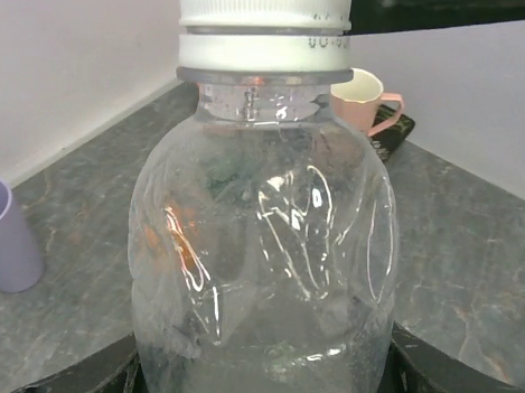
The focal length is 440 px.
gripper tip distance to the white cap @ (305, 7) (cm): 10.1
